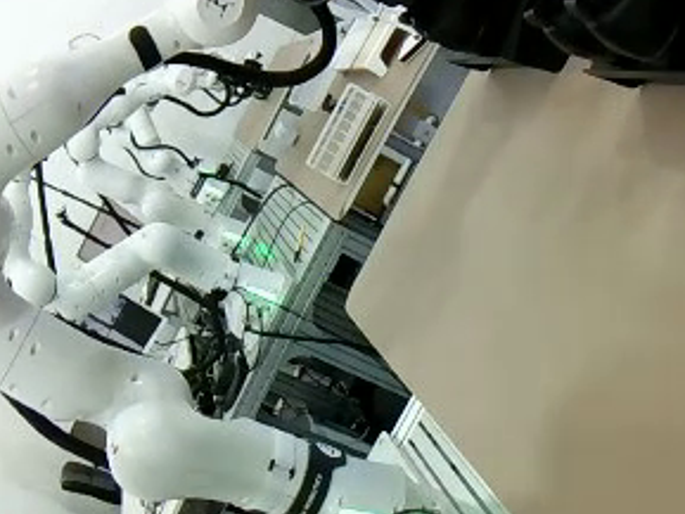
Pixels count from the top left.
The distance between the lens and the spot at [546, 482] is 636 millimetres.
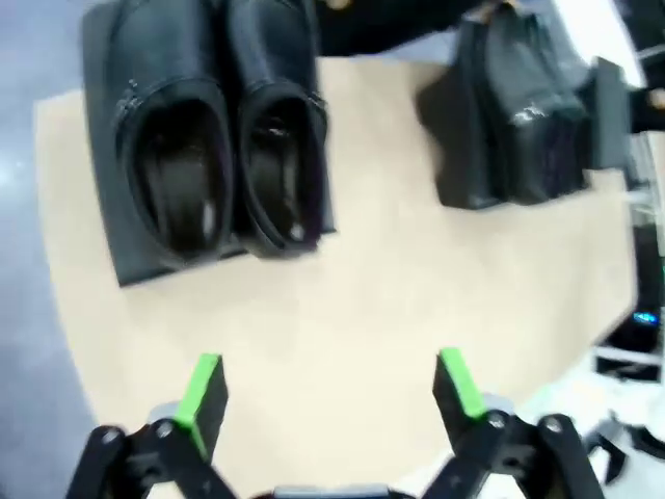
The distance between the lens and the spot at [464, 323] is 524 millimetres.
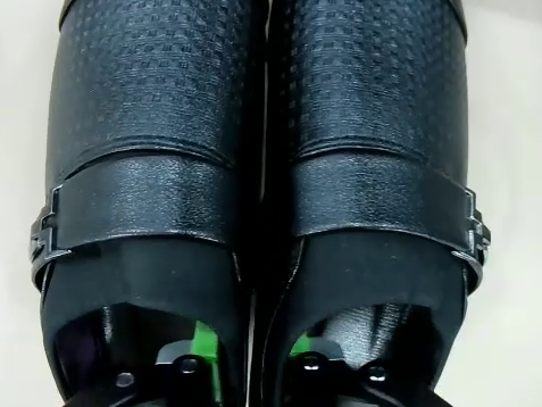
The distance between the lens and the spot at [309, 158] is 115 millimetres.
